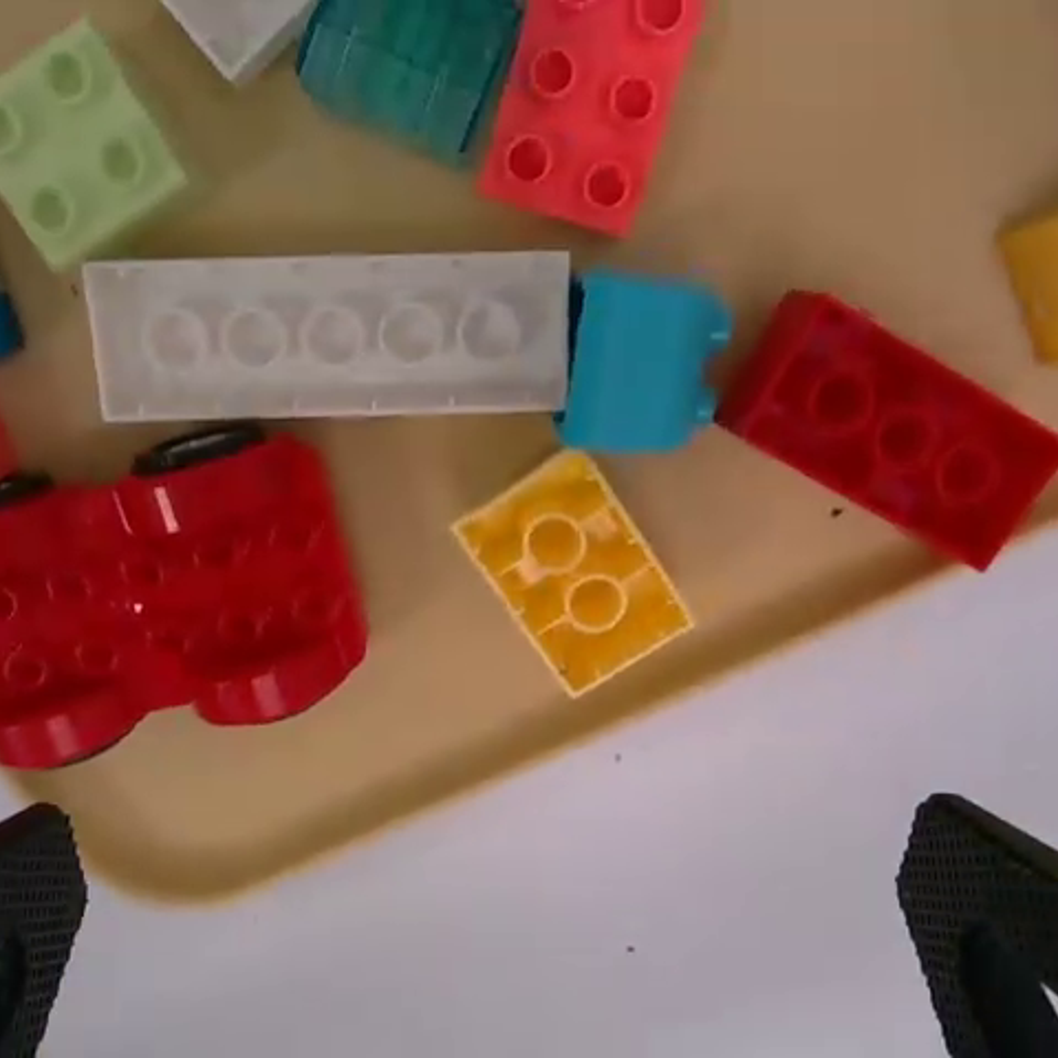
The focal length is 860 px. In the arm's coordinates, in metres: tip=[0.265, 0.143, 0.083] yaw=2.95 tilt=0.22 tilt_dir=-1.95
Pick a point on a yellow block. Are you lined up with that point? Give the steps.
Yellow block: pixel (574, 574)
Going straight down, the gripper lands at: (473, 566)
Error right in the image ≈ 0.022 m
Error up in the image ≈ 0.004 m
Image right, in the arm's axes = (cos(yaw), sin(yaw)) = (cos(2.95), sin(2.95)) = (-0.982, 0.190)
Image up, in the arm's axes = (-sin(yaw), cos(yaw)) = (-0.190, -0.982)
Move = error right × image right + error up × image up = 0.022 × (-0.982, 0.190) + 0.004 × (-0.190, -0.982) = (-0.022, 0.000) m
Target = tip + move = (0.265, 0.143) + (-0.022, 0.000) = (0.243, 0.143) m
Length of the move = √((-0.022)² + 0.000²) = 0.022 m
Lined up (within 0.02 m)? 0.022 ≥ 0.02, so no
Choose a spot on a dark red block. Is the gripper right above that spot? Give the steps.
Dark red block: pixel (893, 426)
Going straight down, the gripper lands at: (473, 566)
Error right in the image ≈ 0.087 m
Error up in the image ≈ 0.035 m
Image right, in the arm's axes = (cos(yaw), sin(yaw)) = (cos(2.95), sin(2.95)) = (-0.982, 0.190)
Image up, in the arm's axes = (-sin(yaw), cos(yaw)) = (-0.190, -0.982)
Move = error right × image right + error up × image up = 0.087 × (-0.982, 0.190) + 0.035 × (-0.190, -0.982) = (-0.092, -0.018) m
Target = tip + move = (0.265, 0.143) + (-0.092, -0.018) = (0.173, 0.125) m
Length of the move = √((-0.092)² + (-0.018)²) = 0.094 m
Lined up (within 0.02 m)? 0.094 ≥ 0.02, so no
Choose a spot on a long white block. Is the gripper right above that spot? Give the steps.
Long white block: pixel (333, 336)
Going straight down, the gripper lands at: (473, 566)
Error right in the image ≈ -0.028 m
Error up in the image ≈ 0.055 m
Image right, in the arm's axes = (cos(yaw), sin(yaw)) = (cos(2.95), sin(2.95)) = (-0.982, 0.190)
Image up, in the arm's axes = (-sin(yaw), cos(yaw)) = (-0.190, -0.982)
Move = error right × image right + error up × image up = -0.028 × (-0.982, 0.190) + 0.055 × (-0.190, -0.982) = (0.017, -0.059) m
Target = tip + move = (0.265, 0.143) + (0.017, -0.059) = (0.282, 0.084) m
Length of the move = √(0.017² + (-0.059)²) = 0.061 m
Lined up (within 0.02 m)? 0.061 ≥ 0.02, so no
